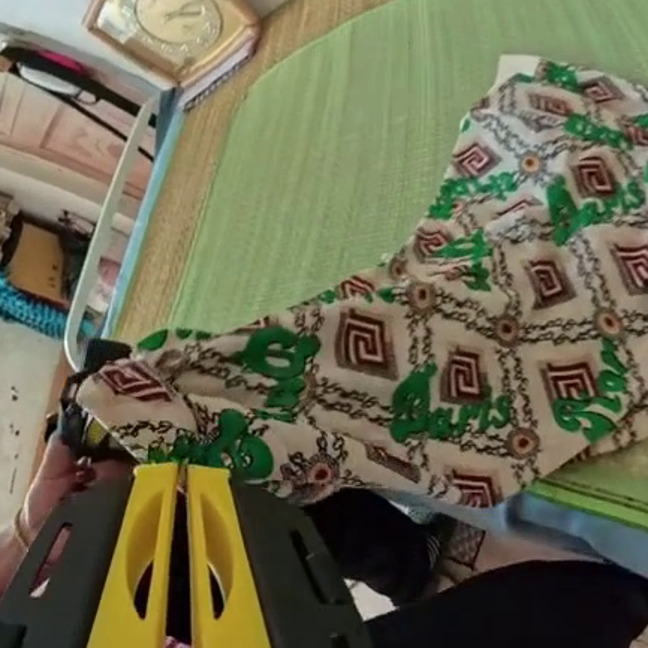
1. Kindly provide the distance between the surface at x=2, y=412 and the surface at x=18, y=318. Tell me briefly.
~0.80 m
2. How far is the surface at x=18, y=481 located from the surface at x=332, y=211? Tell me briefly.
Close to 3.33 m.
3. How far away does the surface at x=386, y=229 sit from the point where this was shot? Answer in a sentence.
That's 0.59 m.
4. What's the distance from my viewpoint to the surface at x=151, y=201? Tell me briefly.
1.24 m or so.
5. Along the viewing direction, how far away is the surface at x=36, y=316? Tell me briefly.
Estimated at 2.38 m.
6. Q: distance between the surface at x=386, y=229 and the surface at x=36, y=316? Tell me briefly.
2.61 m
